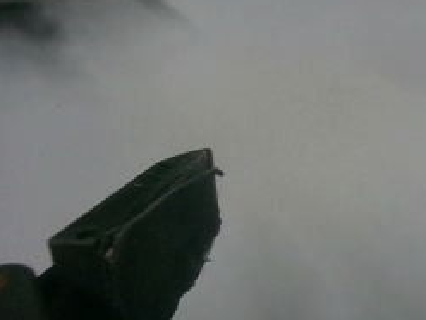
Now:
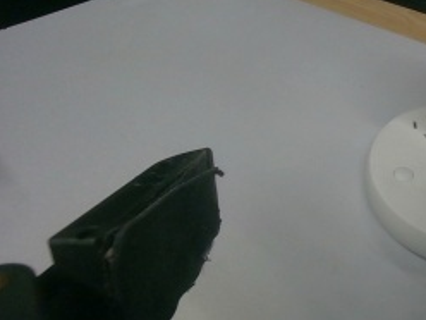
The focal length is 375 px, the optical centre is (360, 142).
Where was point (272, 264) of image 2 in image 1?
[404, 94]
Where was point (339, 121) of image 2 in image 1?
out of view
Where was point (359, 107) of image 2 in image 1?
out of view
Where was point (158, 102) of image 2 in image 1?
out of view
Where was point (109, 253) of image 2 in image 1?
on the gripper
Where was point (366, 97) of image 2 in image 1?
out of view
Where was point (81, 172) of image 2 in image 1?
[239, 25]
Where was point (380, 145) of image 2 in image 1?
out of view
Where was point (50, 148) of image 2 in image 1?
[213, 9]
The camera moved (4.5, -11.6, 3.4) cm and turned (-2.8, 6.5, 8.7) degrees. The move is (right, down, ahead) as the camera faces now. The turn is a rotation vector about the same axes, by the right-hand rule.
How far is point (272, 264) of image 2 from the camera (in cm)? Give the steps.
Same point in image 1: (404, 94)
Lens distortion: small
Corrected for the turn = (404, 94) rotated by (2.8, -6.5, -8.7) degrees = (352, 73)
Disparity in y = 73 - 264 = -191 px
Pixels from centre = 73 - 142 = -69 px
Depth = (focal length * move down - pixels from centre * move ahead) / disparity = (375 * (-11.6) - (-69) * 3.4) / (-191) = (-4350 - (-234.6)) / (-191) = -4115.4 / (-191) = 21.5 cm
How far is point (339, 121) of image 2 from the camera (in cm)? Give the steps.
Same point in image 1: out of view, so can't triangulate
Estimated depth: about 30.2 cm
